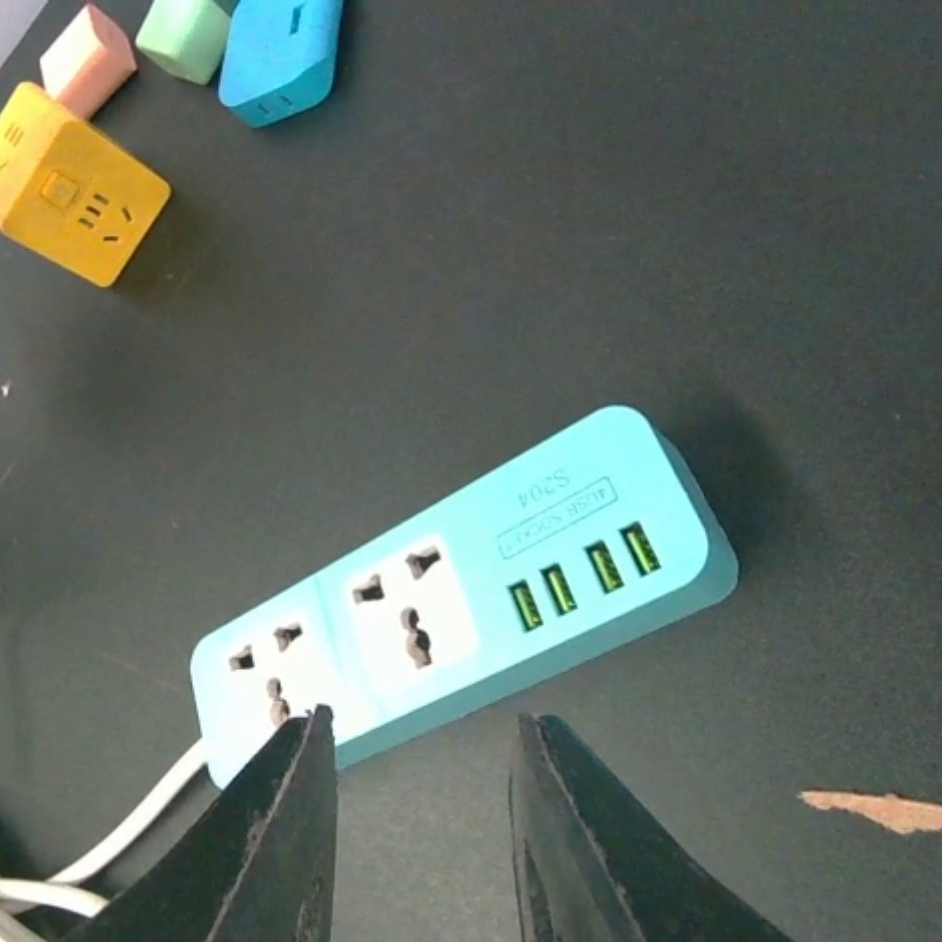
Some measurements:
the plug at (281, 45) offset left or right of the jaws	left 2.3 inches
move to the pink socket block at (91, 61) in tool frame	left 6.8 inches, up 3.7 inches, forward 15.3 inches
wrist-cam vertical offset from the gripper's centerline to the plug at (281, 45)	up 3.7 inches
the plug at (281, 45) distance to camera	12.9 inches
